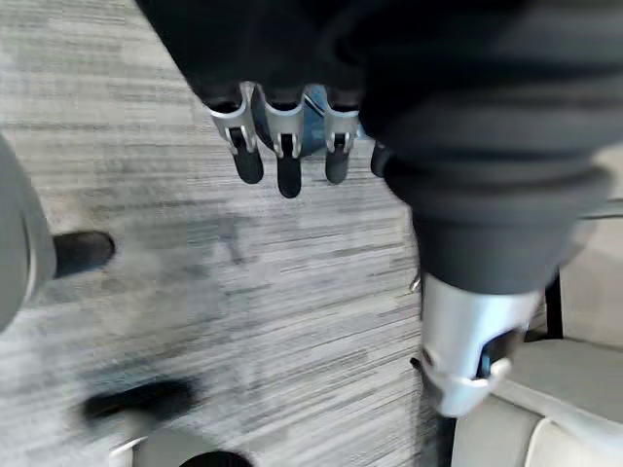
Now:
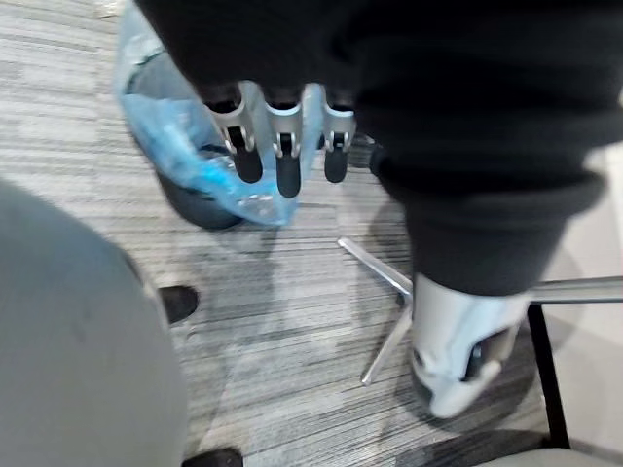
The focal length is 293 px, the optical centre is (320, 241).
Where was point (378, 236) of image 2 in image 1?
hidden
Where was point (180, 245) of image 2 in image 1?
hidden
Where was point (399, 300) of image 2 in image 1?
hidden
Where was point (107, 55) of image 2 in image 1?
out of view
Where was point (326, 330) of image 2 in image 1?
[372, 245]
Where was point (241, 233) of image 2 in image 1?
[306, 158]
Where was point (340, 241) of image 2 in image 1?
hidden
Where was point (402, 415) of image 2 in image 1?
hidden
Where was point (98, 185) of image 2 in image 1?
[187, 106]
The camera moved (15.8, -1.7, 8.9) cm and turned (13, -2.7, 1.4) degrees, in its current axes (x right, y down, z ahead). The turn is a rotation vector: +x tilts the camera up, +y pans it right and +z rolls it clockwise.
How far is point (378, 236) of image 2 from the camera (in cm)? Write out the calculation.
Same point in image 1: hidden, so can't triangulate
Estimated depth ≈ 73.1 cm
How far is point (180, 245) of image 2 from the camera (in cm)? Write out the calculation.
Same point in image 1: hidden, so can't triangulate
Estimated depth ≈ 53.8 cm
